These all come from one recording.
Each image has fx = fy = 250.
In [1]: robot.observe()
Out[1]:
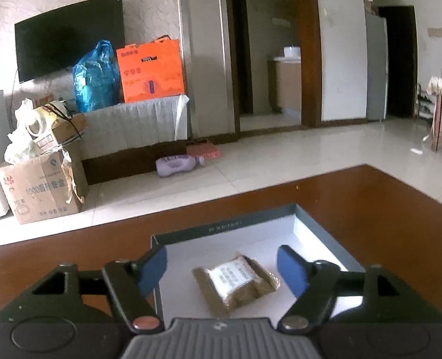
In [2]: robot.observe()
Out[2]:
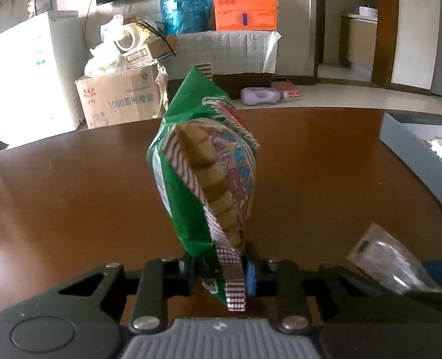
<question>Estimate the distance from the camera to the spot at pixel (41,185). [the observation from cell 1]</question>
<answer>Roughly 1.1 m from the viewpoint.</answer>
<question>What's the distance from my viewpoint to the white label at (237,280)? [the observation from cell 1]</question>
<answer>The white label at (237,280) sits about 0.2 m away.</answer>
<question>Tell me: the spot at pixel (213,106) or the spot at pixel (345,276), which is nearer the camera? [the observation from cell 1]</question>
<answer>The spot at pixel (345,276) is closer to the camera.</answer>
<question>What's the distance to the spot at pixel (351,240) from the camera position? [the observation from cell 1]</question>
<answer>About 0.3 m from the camera.</answer>
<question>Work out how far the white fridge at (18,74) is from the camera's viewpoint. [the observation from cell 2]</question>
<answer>Depth: 1.1 m.</answer>
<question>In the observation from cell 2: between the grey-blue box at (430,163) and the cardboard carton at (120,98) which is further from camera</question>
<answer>The cardboard carton, I'd say.</answer>
